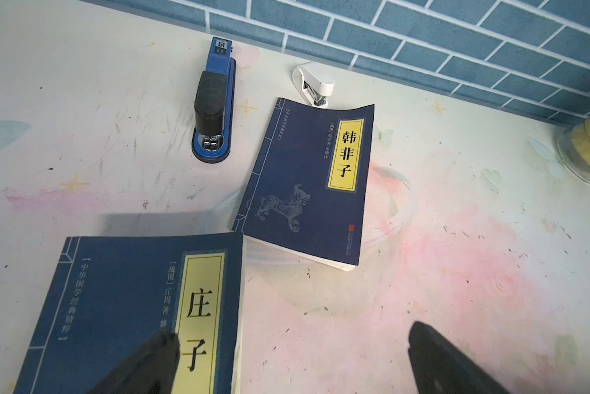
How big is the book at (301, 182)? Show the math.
Physical size: about 18.0 cm
Edge pixels: (294, 254), (310, 106)
Size in pixels = sqrt((310 - 294)^2 + (254 - 106)^2) = 149 px
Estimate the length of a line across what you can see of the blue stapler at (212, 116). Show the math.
Physical size: about 14.8 cm
Edge pixels: (209, 163), (218, 37)
Size in pixels = sqrt((218 - 209)^2 + (163 - 37)^2) = 126 px
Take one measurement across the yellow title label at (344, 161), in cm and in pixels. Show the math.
Physical size: about 8.7 cm
Edge pixels: (341, 190), (350, 120)
Size in pixels = sqrt((350 - 341)^2 + (190 - 120)^2) = 71 px
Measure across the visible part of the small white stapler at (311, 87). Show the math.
Physical size: about 4.3 cm
Edge pixels: (302, 97), (325, 73)
Size in pixels = sqrt((325 - 302)^2 + (97 - 73)^2) = 33 px
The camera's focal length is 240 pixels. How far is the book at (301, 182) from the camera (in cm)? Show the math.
Distance = focal length * physical size / size in pixels = 240 * 18.0 / 149 = 29.0 cm
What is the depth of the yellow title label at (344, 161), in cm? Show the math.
Distance = focal length * physical size / size in pixels = 240 * 8.7 / 71 = 29.4 cm
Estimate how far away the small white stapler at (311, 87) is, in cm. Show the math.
Distance = focal length * physical size / size in pixels = 240 * 4.3 / 33 = 31.3 cm
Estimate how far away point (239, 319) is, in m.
0.158
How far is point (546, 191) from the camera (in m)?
0.398
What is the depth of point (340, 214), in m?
0.261
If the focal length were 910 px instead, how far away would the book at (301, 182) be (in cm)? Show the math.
Distance = focal length * physical size / size in pixels = 910 * 18.0 / 149 = 109.9 cm
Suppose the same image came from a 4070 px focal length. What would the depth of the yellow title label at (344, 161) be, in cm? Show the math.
Distance = focal length * physical size / size in pixels = 4070 * 8.7 / 71 = 498.7 cm
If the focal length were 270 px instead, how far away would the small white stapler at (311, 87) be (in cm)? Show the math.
Distance = focal length * physical size / size in pixels = 270 * 4.3 / 33 = 35.2 cm
